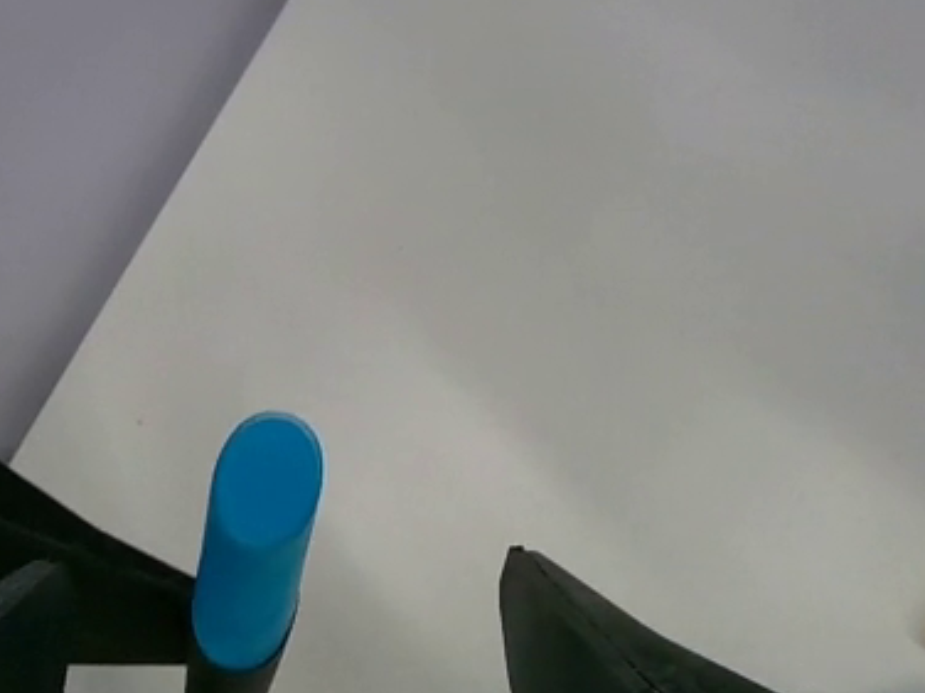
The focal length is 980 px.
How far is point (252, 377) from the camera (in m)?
0.48
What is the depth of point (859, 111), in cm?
29.6
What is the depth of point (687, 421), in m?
0.31
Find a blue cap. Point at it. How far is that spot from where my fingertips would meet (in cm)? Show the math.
Where the fingertips would meet: pixel (285, 575), depth ≈ 14.9 cm
Blue cap: pixel (269, 477), depth ≈ 13.8 cm
Ahead = object depth − fingertip depth = 13.8 − 14.9 = -1.1 cm
Right of the fingertips ≈ -0.2 cm
Down from the fingertips ≈ -1.5 cm
Straight-line distance = √(ahead² + right² + down²) = √((-1.1)² + (-0.2)² + (-1.5)²) = 1.9 cm
